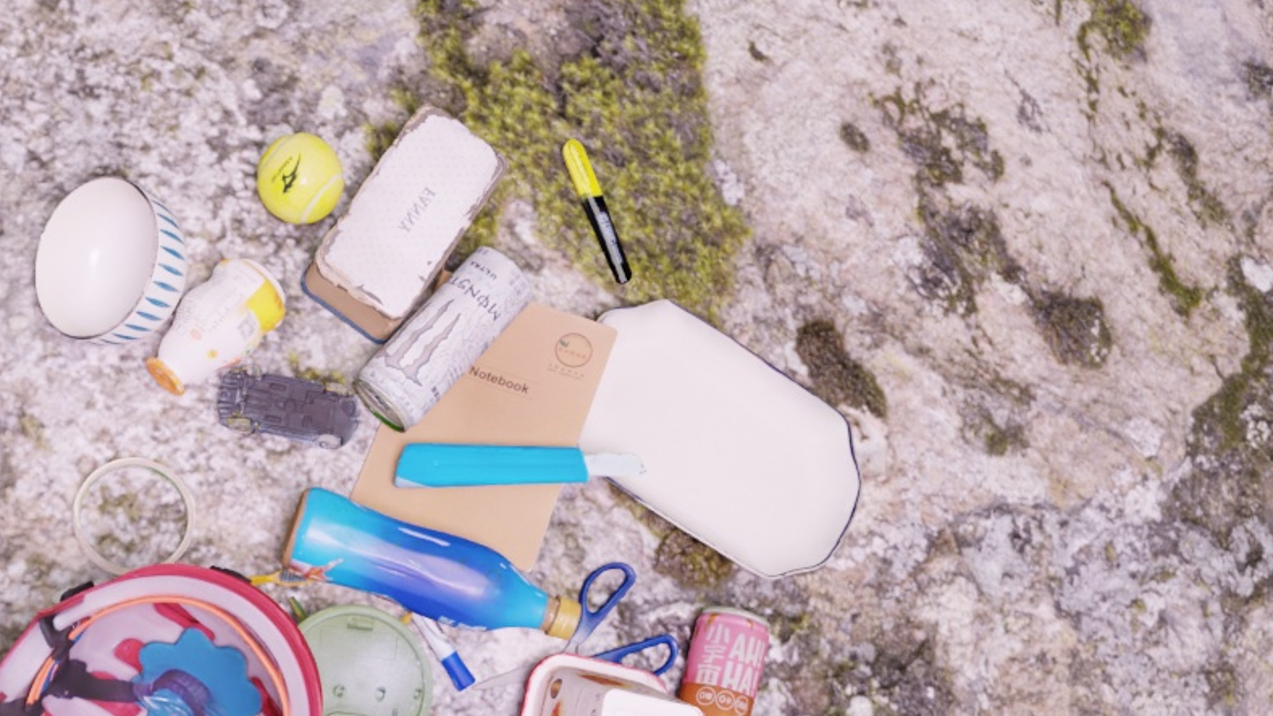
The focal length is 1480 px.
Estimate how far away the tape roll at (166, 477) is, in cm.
106.1
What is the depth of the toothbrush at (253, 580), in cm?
106.2
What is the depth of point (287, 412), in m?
1.079
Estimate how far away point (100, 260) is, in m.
1.016
